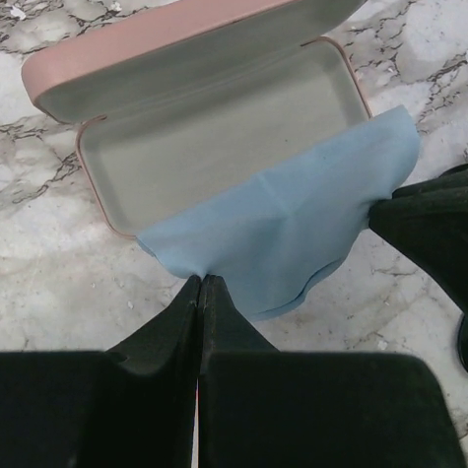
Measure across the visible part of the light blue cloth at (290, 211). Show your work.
Real span ≈ 5.2 cm
Endpoints: (269, 168), (323, 276)
Span in pixels = √((323 − 269)² + (276 − 168)²) = 121 px
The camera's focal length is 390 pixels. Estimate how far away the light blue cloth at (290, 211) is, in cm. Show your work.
Distance from the camera = focal length × real span ÷ span in pixels = 390 × 5.2 ÷ 121 = 16.8 cm
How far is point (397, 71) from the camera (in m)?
0.242
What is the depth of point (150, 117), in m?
0.221
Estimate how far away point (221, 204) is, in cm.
15.3
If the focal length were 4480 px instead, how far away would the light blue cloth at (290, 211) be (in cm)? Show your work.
Distance from the camera = focal length × real span ÷ span in pixels = 4480 × 5.2 ÷ 121 = 192.5 cm
